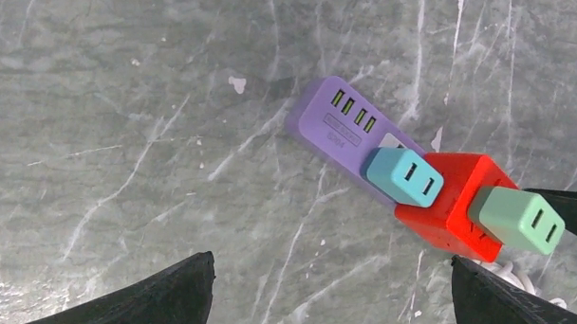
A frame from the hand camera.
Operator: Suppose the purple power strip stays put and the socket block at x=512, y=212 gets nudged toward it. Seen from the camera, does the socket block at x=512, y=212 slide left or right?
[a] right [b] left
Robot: [b]
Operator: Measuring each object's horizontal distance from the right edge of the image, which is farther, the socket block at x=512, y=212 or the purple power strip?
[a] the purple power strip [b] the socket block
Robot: [a]
